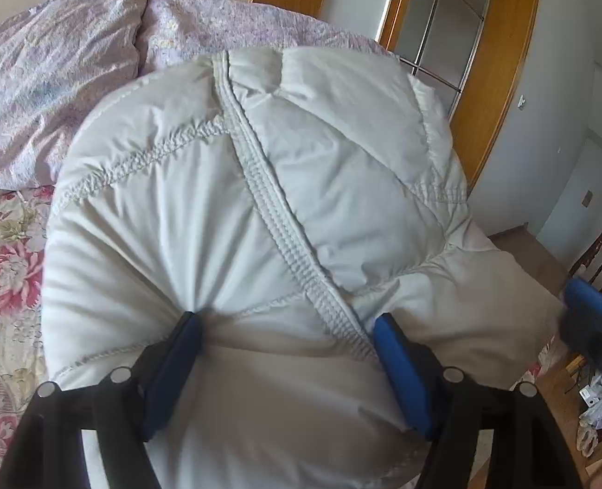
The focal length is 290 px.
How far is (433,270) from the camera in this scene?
0.135 metres

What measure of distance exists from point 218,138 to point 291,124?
36mm

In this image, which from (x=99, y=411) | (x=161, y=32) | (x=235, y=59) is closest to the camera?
(x=99, y=411)

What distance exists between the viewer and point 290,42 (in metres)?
0.407

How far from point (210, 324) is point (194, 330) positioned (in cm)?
1.2

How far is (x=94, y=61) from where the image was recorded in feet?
0.875

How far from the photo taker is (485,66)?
1.087m

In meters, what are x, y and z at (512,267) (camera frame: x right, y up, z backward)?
(0.126, -0.013, -0.135)

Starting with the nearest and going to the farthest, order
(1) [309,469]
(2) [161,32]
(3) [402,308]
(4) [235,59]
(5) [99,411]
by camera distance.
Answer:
(5) [99,411]
(1) [309,469]
(3) [402,308]
(4) [235,59]
(2) [161,32]

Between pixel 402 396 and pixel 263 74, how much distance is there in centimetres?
17.0

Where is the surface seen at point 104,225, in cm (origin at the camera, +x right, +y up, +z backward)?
(-9.2, 0.9, -11.1)

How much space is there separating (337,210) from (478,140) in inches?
62.79

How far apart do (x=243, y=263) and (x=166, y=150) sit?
0.069 metres

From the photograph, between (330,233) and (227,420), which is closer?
(227,420)

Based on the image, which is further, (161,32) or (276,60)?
(161,32)

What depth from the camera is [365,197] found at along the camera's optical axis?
128mm

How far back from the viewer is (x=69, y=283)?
9.7 cm

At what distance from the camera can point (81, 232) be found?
10.7 cm

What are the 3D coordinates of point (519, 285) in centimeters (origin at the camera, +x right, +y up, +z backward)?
(12.5, -2.3, -12.6)

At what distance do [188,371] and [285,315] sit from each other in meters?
0.046

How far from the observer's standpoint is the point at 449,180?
14.8cm

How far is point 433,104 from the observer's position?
15.0cm

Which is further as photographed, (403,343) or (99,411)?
(403,343)
